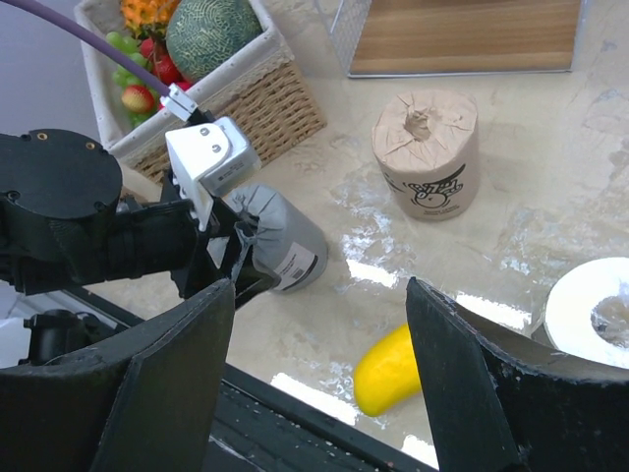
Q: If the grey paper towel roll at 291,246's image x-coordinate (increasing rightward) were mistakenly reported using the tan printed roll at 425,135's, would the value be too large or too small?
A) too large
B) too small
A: A)
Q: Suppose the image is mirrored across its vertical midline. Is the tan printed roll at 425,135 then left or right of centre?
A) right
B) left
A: B)
